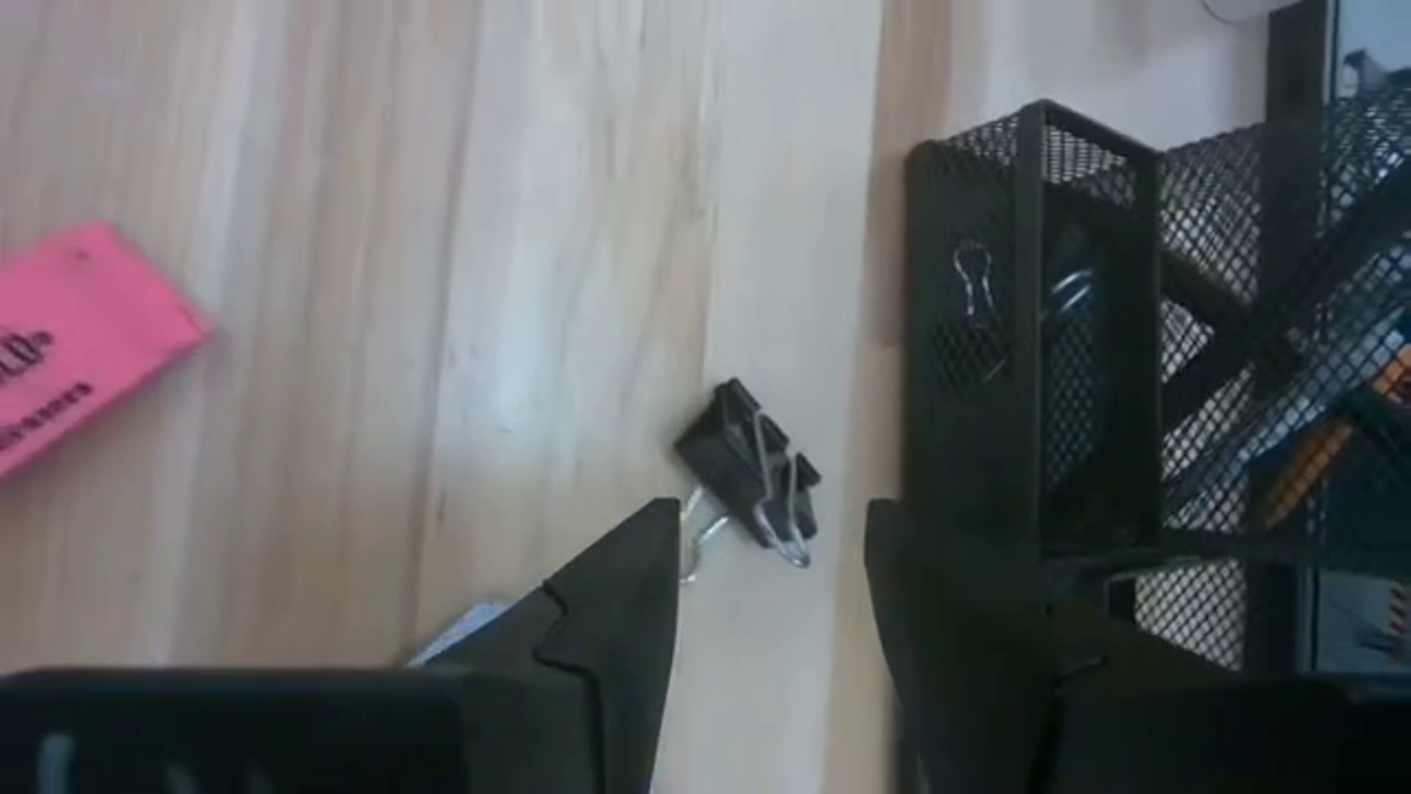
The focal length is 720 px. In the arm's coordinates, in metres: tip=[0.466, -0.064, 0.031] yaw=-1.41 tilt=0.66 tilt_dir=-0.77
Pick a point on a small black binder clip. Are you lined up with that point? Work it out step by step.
Small black binder clip: at (750, 468)
Where the gripper would land if it went straight down: (643, 492)
Error right in the image: about 0.017 m
Error up in the image: about 0.005 m
Image right, in the arm's axes = (cos(yaw), sin(yaw)) = (cos(-1.41), sin(-1.41)) = (0.160, -0.987)
Image up, in the arm's axes = (-sin(yaw), cos(yaw)) = (0.987, 0.160)
Move = error right * image right + error up * image up = 0.017 * (0.160, -0.987) + 0.005 * (0.987, 0.160) = (0.008, -0.016) m
Target = tip + move = (0.466, -0.064) + (0.008, -0.016) = (0.474, -0.080) m
Length of the move = sqrt(0.008^2 + (-0.016)^2) = 0.018 m
Lined up (within 0.02 m)? 0.018 < 0.02, so yes
